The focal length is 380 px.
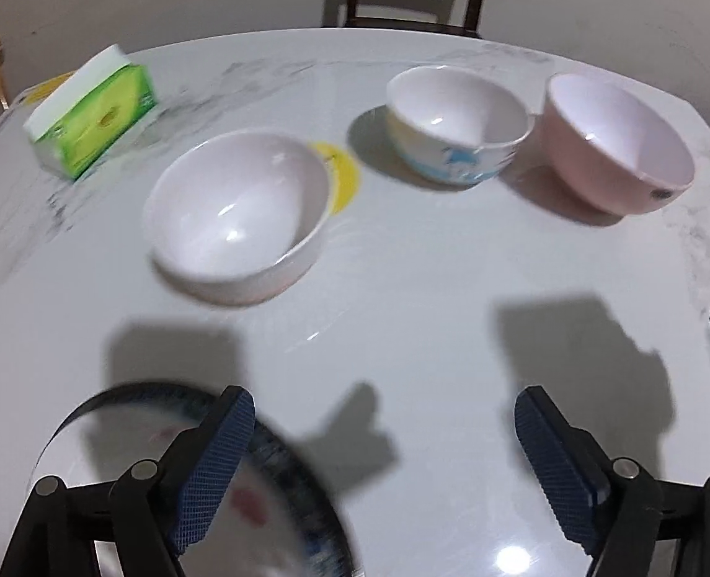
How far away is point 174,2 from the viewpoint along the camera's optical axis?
2.500 ft

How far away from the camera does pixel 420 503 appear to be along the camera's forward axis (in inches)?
7.10

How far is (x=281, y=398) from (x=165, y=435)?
7.0cm

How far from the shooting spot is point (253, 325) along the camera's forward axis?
0.23 metres

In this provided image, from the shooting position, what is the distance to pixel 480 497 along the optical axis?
0.592ft

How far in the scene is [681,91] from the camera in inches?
38.41

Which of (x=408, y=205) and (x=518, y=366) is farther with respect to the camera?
(x=408, y=205)

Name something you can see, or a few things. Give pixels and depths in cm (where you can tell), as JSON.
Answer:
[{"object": "blue-rimmed plate", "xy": [263, 549], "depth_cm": 15.1}, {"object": "blue-patterned bowl", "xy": [458, 127], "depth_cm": 32.0}, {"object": "yellow round sticker", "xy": [343, 174]}, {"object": "green tissue box", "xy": [92, 118], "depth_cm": 28.3}, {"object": "large pink bowl", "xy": [616, 143], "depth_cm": 29.6}, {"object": "white marble table", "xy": [449, 338], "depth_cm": 22.8}]

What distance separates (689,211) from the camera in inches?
11.84

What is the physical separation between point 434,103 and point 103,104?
1.061 feet

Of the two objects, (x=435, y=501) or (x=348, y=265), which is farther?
(x=348, y=265)

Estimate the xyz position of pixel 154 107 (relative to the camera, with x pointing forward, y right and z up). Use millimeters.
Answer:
(357, -233, 203)

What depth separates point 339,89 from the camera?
36.4 centimetres

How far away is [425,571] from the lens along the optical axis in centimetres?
16.0

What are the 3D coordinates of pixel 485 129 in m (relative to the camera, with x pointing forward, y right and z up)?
(0.305, 0.114, 0.142)

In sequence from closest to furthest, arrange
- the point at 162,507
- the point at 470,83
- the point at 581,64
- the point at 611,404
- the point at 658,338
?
1. the point at 162,507
2. the point at 611,404
3. the point at 658,338
4. the point at 470,83
5. the point at 581,64

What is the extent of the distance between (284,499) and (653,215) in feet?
1.31

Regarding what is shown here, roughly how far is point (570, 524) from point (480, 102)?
32.2 centimetres
